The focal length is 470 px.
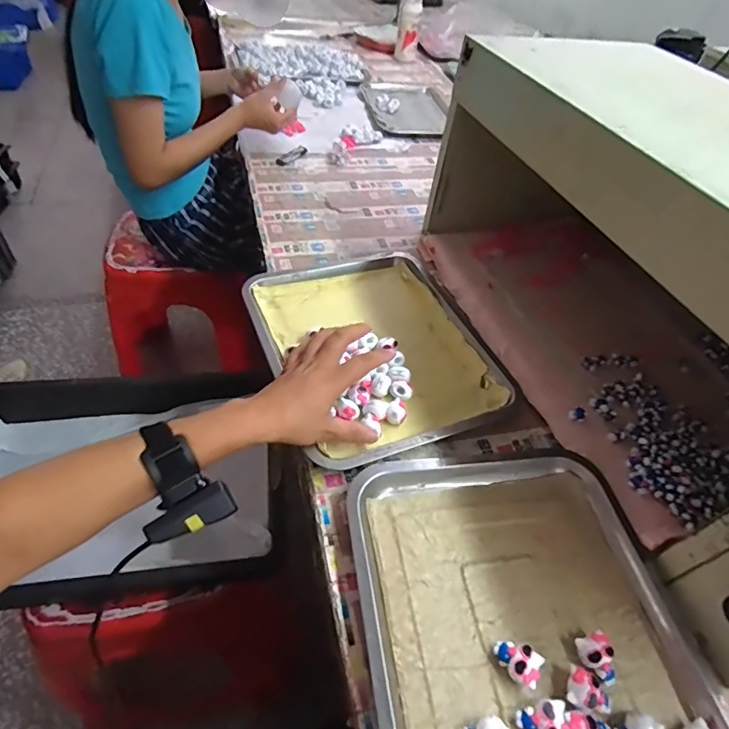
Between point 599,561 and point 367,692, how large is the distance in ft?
0.789

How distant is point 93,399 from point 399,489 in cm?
53.9

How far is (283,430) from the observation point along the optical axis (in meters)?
0.419

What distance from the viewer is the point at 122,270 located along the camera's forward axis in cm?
105.0

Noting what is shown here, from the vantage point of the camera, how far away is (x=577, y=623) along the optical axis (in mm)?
398

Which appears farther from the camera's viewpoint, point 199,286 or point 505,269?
point 199,286

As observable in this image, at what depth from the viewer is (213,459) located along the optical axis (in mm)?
397

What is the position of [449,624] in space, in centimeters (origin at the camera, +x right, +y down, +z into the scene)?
(7.0, 21.5, 38.7)

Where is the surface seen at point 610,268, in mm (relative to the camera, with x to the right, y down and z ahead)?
(388, -151, 737)

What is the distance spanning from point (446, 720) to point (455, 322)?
423mm

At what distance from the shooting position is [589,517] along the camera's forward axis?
45.6cm

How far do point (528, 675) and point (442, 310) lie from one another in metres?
0.413

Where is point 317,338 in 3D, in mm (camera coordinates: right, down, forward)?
(-49, -28, 489)

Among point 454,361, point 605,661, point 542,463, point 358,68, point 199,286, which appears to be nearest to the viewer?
point 605,661

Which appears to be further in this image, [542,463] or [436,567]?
[542,463]

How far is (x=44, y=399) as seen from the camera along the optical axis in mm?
715

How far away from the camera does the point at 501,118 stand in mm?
568

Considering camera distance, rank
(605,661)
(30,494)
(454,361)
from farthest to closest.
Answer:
(454,361) → (605,661) → (30,494)

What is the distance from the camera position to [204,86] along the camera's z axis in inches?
40.77

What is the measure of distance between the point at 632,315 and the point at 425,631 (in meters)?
0.539

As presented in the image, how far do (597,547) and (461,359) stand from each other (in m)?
0.249

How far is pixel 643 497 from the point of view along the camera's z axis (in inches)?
18.47

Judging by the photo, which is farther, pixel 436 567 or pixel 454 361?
pixel 454 361
